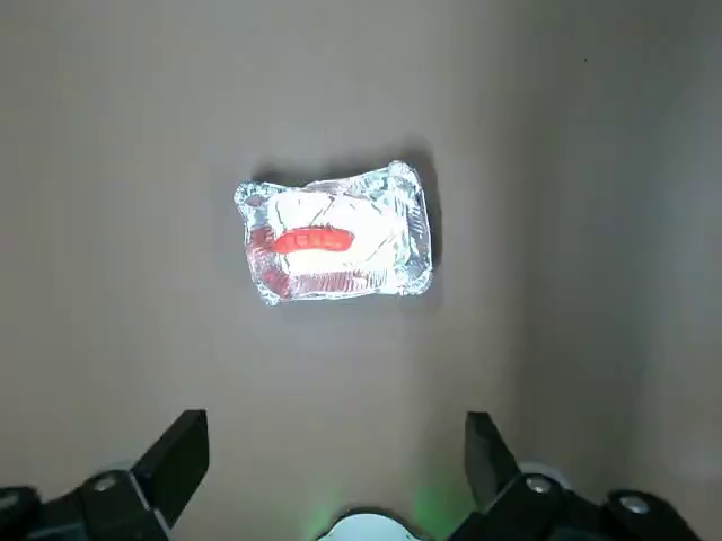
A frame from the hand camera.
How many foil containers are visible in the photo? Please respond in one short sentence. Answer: There is one foil container.
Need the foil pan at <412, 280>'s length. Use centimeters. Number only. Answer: 22.5
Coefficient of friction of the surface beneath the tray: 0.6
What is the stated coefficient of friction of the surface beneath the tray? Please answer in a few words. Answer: A coefficient of 0.6
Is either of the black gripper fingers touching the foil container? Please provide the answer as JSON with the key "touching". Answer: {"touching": "no"}
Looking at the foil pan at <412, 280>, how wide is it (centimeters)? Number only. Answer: 14.5
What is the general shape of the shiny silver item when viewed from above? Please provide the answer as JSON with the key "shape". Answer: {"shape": "rectangular"}
